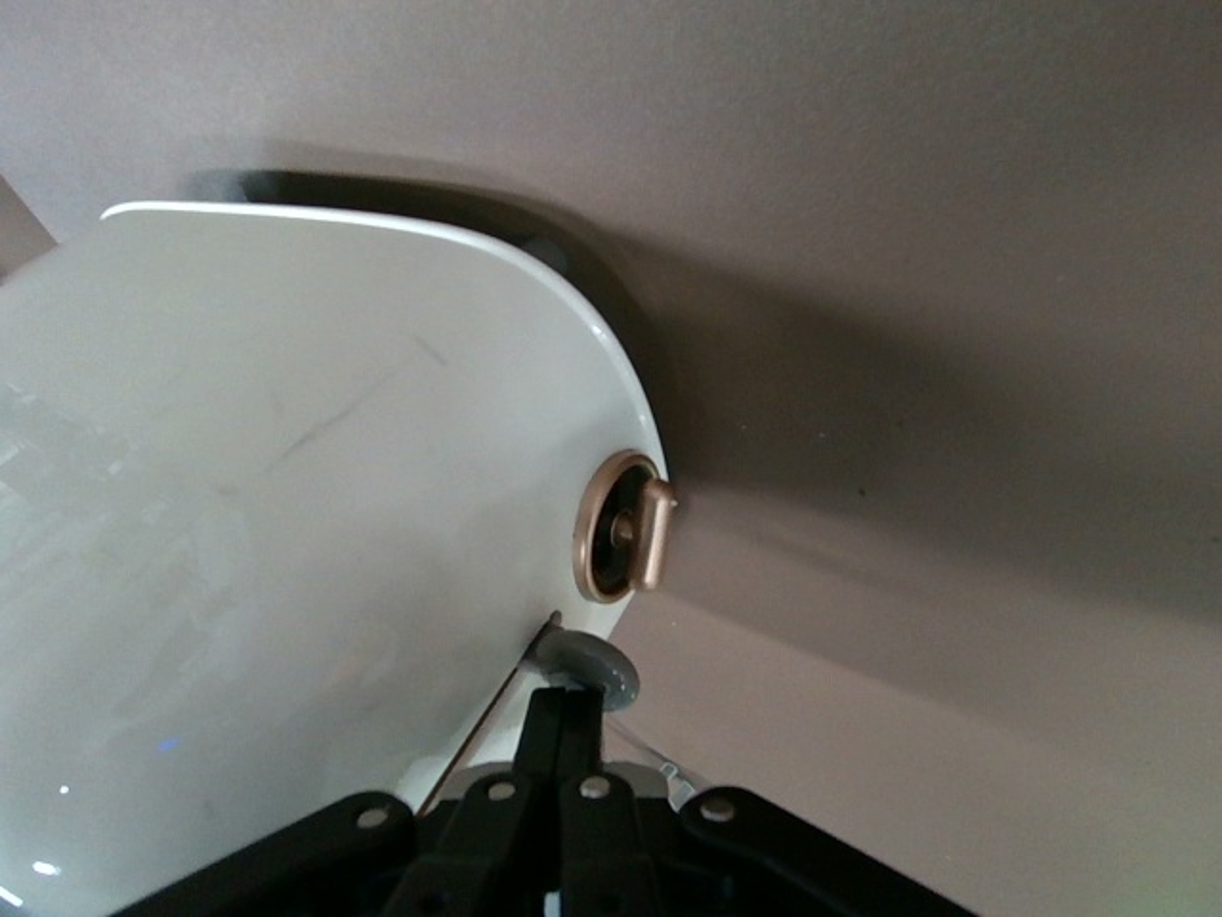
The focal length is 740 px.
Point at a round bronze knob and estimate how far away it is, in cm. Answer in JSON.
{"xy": [627, 530], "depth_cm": 19.0}
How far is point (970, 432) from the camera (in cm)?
16.1
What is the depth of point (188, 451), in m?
0.141
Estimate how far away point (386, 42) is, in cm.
18.2
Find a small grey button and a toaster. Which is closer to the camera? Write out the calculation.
Small grey button: at (590, 663), depth: about 15.7 cm
Toaster: at (287, 572), depth: about 13.0 cm
Depths: 13.0 < 15.7
Answer: toaster
